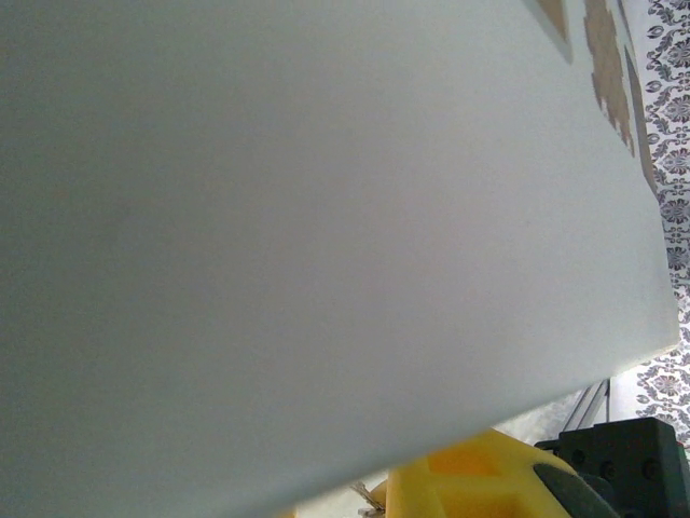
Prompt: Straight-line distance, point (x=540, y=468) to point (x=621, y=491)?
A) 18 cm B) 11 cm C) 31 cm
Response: B) 11 cm

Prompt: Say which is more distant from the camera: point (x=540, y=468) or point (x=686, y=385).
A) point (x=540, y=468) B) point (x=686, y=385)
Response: B) point (x=686, y=385)

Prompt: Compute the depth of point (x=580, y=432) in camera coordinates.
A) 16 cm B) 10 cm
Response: A) 16 cm

